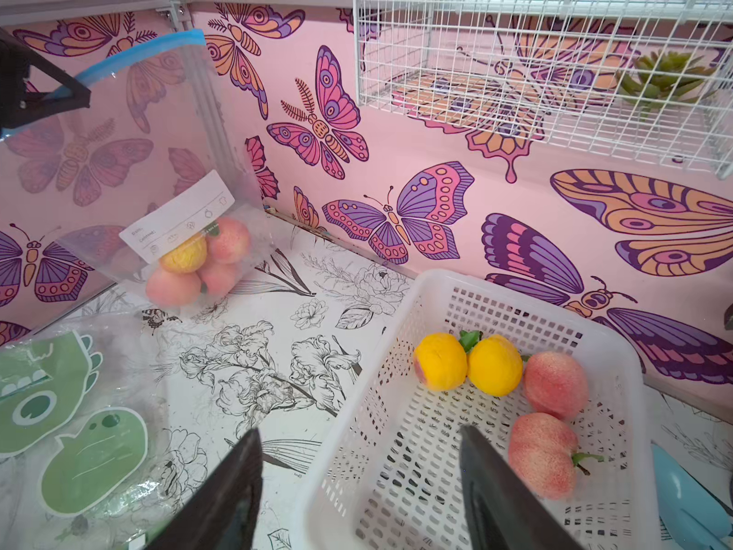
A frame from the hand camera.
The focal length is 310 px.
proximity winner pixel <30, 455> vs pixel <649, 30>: Pixel <649, 30>.
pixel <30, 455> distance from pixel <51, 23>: 57.1 centimeters.
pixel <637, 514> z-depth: 26.4 centimeters.
